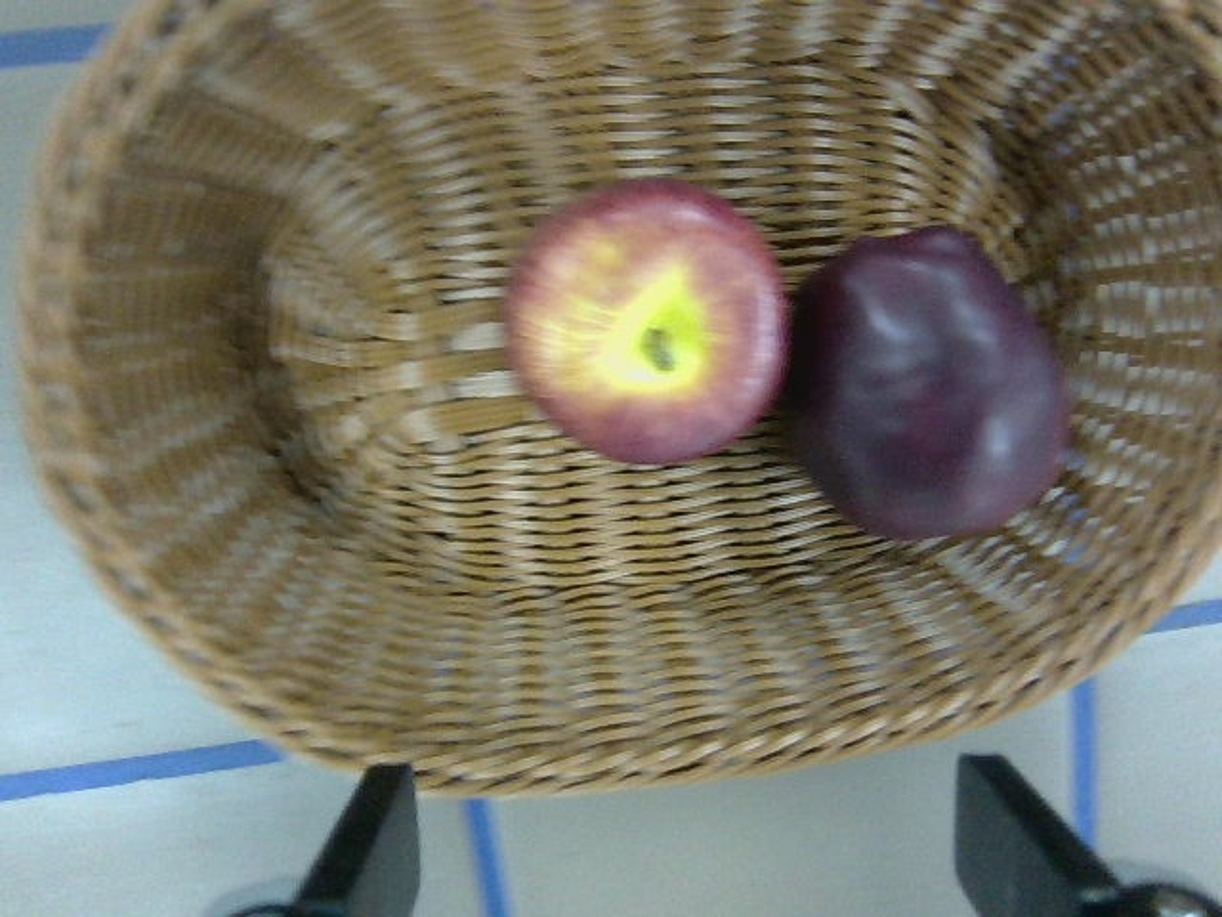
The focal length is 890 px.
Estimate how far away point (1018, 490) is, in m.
0.247
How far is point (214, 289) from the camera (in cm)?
26.8
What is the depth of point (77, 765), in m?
0.310
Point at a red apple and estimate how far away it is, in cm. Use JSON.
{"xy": [646, 310], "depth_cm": 21.8}
